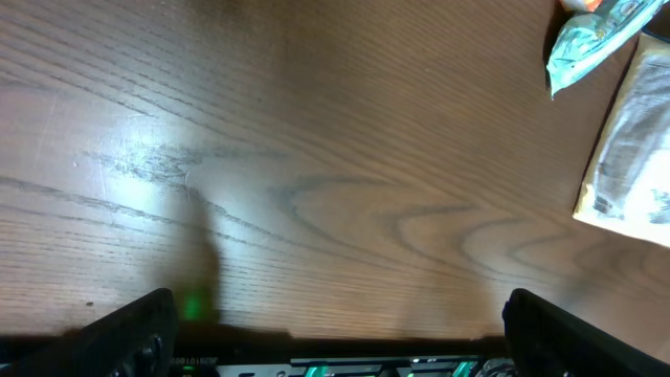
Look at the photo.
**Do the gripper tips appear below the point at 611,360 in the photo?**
No.

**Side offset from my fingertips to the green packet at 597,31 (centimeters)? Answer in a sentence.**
The side offset from the fingertips to the green packet at 597,31 works out to 20.9 cm to the right.

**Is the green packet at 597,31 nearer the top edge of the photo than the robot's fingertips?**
Yes.

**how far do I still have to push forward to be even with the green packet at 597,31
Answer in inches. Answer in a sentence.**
Depth-wise, along the approach, the green packet at 597,31 lies in front of the fingers by 9.0 in.

